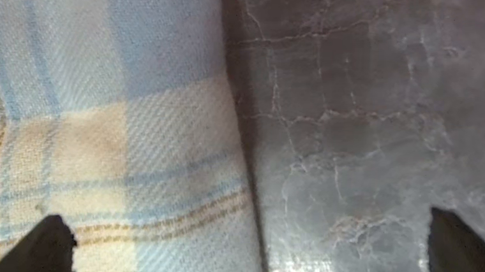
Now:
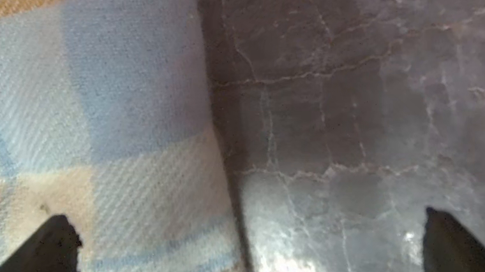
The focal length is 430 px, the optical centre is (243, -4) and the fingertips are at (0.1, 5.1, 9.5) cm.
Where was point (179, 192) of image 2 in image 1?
[198, 122]
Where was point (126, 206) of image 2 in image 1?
[153, 132]
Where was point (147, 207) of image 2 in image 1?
[171, 133]
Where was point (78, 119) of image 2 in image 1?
[116, 63]
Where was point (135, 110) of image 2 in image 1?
[163, 55]
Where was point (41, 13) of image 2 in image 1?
out of view
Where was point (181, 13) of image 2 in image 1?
out of view
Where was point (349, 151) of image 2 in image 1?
[341, 99]
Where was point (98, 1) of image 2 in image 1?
out of view
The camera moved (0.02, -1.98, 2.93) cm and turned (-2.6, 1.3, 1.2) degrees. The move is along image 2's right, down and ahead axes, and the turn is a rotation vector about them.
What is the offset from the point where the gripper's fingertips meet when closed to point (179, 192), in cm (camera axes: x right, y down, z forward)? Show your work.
Same point in image 1: (198, 122)
Lens distortion: small
Corrected for the turn = (198, 122) rotated by (2.6, -1.3, -1.2) degrees = (191, 102)
Disparity in y = 102 - 192 = -90 px
Pixels from centre = 102 - (-4) = 106 px
Depth = (focal length · move down - pixels from centre · move ahead) / disparity = (430 · (-1.98) - 106 · 2.93) / (-90) = (-851.4 - 310.58) / (-90) = -1161.98 / (-90) = 12.9 cm
Right of the camera ≈ -1.9 cm
Down from the camera ≈ 5.5 cm
From the fingertips = (right, down, depth) - fingertips = (-1.9, 5.5, 12.9) - (0.1, 5.1, 9.5) = (-2.0, 0.4, 3.4) cm
Between the fingers? no
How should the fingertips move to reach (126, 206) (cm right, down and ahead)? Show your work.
Same point in image 1: (153, 132)
Lens distortion: small
Corrected for the turn = (153, 132) rotated by (2.6, -1.3, -1.2) degrees = (147, 113)
Disparity in y = 113 - 206 = -93 px
Pixels from centre = 113 - (-4) = 117 px
Depth = (focal length · move down - pixels from centre · move ahead) / disparity = (430 · (-1.98) - 117 · 2.93) / (-93) = (-851.4 - 342.81) / (-93) = -1194.21 / (-93) = 12.8 cm
Right of the camera ≈ -3.5 cm
Down from the camera ≈ 5.8 cm
From the fingertips = (right, down, depth) - fingertips = (-3.5, 5.8, 12.8) - (0.1, 5.1, 9.5) = (-3.6, 0.7, 3.3) cm
Between the fingers? no
